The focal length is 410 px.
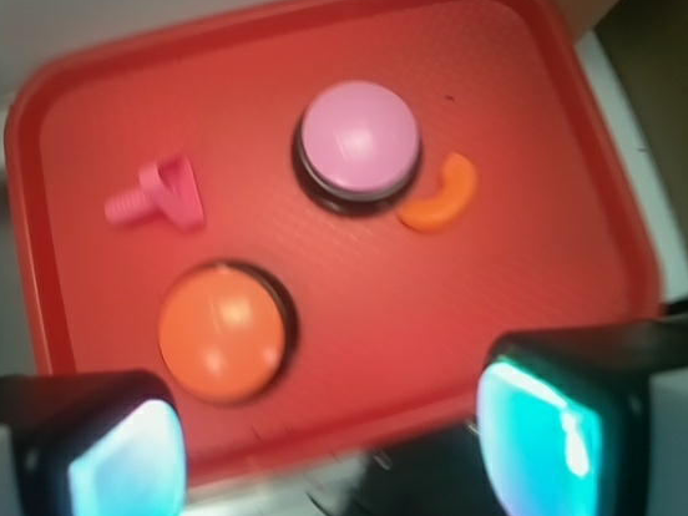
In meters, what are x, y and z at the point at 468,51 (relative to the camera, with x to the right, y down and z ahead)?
(0.092, -0.153, 0.299)

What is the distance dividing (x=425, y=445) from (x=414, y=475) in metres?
0.019

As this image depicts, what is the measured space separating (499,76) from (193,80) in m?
0.222

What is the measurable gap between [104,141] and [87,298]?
110 mm

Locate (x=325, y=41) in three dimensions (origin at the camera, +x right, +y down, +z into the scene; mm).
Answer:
(-13, -157, 292)

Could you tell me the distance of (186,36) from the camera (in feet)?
0.904

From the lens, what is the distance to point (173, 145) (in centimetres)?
27.8

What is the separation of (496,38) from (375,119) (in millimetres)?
134

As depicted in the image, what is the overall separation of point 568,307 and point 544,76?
171mm

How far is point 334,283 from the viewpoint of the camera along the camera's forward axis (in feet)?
0.890

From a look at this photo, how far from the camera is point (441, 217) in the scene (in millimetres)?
270

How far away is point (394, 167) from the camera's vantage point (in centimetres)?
25.3

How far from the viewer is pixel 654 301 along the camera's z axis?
270 mm

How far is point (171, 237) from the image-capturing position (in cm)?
26.9

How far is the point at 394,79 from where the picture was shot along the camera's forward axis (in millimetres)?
292

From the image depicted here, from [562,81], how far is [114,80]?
32.8 cm

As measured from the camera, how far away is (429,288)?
0.275 metres

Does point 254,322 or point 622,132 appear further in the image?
point 622,132

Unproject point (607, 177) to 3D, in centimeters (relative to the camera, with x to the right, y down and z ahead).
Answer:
(18.5, -5.6, 28.3)
